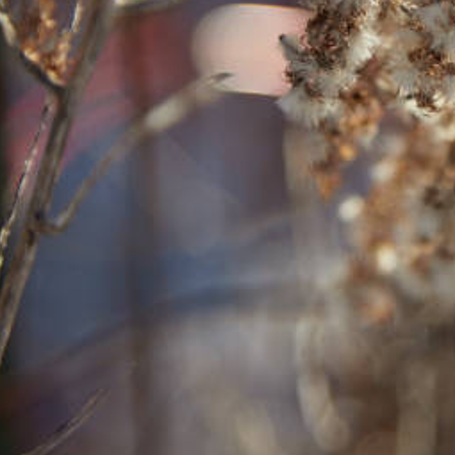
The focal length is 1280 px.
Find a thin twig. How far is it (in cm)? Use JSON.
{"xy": [136, 138], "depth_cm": 19.4}
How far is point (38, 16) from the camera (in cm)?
17.3
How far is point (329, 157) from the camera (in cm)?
18.3
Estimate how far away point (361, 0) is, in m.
0.16
